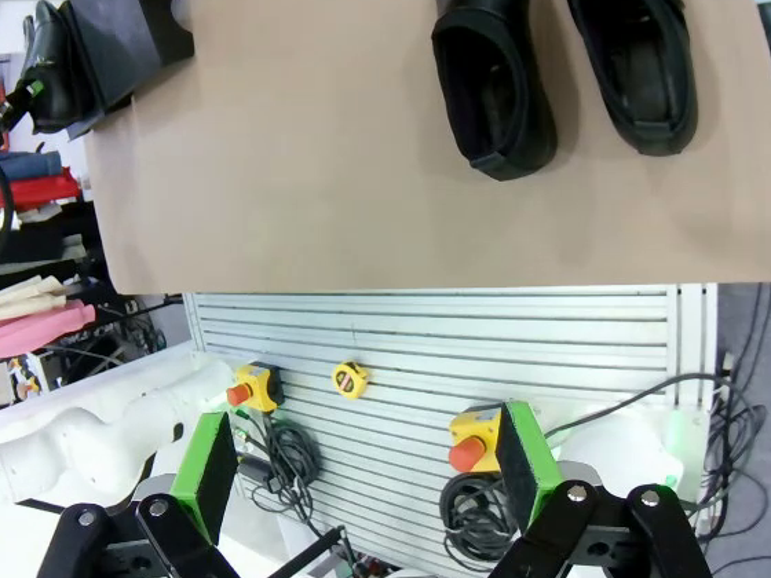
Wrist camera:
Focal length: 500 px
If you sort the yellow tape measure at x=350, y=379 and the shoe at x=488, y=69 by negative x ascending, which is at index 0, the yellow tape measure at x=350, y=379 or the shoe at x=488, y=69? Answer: the shoe
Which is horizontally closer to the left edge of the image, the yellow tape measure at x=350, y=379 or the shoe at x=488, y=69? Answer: the yellow tape measure
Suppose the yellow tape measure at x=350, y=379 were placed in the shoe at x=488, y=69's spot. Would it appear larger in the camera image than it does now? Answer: yes
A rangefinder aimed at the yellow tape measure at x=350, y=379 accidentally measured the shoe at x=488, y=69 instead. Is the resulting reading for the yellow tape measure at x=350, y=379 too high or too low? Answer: too low
